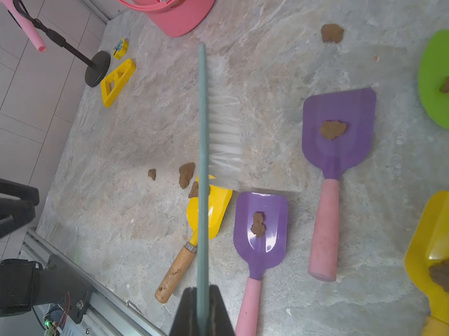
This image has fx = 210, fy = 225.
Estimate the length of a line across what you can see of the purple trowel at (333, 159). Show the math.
Physical span ~ 20.1 cm
Edges: (322, 280), (340, 92)
Span in pixels = sqrt((340 - 322)**2 + (280 - 92)**2) = 189 px
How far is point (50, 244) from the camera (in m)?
0.592
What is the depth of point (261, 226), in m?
0.277
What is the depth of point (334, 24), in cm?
30.2
